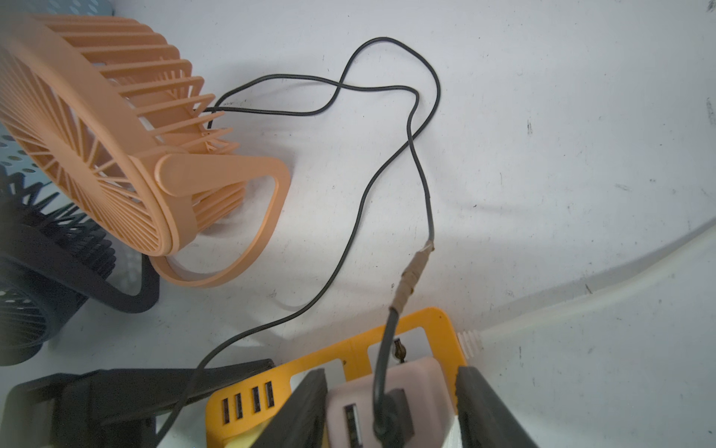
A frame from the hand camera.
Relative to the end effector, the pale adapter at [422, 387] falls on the right.
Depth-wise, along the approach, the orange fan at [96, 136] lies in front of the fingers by 5.8cm.
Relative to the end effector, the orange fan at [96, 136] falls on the left.
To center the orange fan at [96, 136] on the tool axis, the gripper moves 13.2cm left and 7.3cm up.
